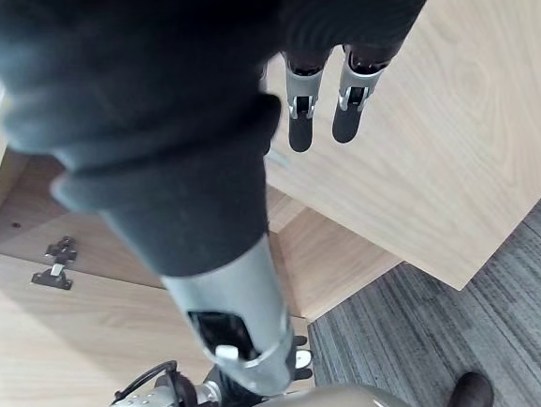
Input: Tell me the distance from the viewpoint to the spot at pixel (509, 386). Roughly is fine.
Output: roughly 54 cm
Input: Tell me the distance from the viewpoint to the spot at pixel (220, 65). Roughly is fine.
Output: roughly 7 cm
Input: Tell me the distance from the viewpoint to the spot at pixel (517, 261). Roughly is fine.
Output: roughly 60 cm
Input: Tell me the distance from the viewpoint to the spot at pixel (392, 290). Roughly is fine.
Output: roughly 78 cm
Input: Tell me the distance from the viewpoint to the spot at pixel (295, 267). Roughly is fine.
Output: roughly 100 cm
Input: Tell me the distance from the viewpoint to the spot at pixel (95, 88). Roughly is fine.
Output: roughly 6 cm
